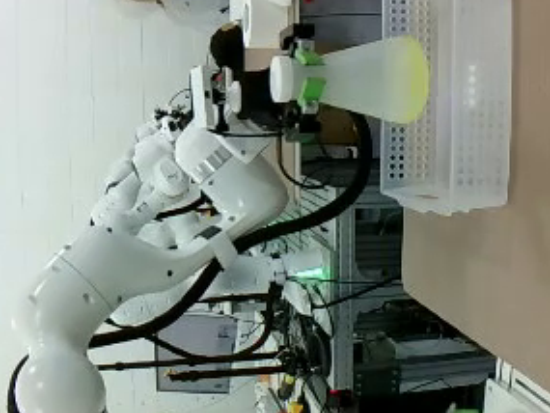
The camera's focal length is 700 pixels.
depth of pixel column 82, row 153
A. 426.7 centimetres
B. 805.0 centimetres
A.
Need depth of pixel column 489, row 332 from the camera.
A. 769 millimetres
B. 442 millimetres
A.
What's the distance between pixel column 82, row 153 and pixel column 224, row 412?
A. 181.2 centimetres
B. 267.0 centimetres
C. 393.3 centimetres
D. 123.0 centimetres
A.
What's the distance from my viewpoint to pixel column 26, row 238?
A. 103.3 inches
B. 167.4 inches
B.
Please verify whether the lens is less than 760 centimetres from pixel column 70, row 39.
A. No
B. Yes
B.
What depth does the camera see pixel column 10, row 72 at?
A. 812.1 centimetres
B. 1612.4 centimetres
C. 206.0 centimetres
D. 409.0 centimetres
D.
